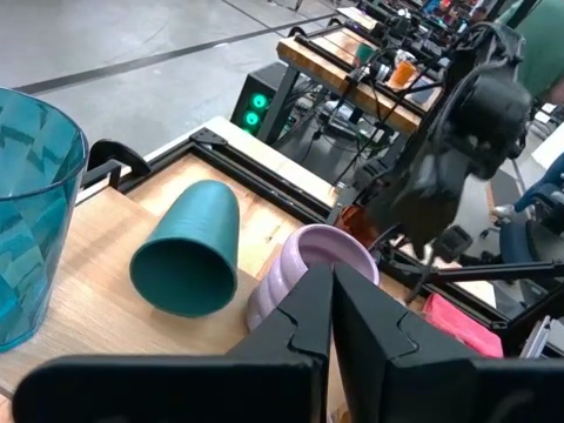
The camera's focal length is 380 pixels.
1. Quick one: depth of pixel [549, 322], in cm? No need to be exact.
65cm
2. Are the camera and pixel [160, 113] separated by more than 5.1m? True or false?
False
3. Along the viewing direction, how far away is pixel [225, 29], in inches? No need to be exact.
154in
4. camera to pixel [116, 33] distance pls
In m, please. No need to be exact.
2.94m
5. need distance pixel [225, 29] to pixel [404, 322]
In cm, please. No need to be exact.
433cm
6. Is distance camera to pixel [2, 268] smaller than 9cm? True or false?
False
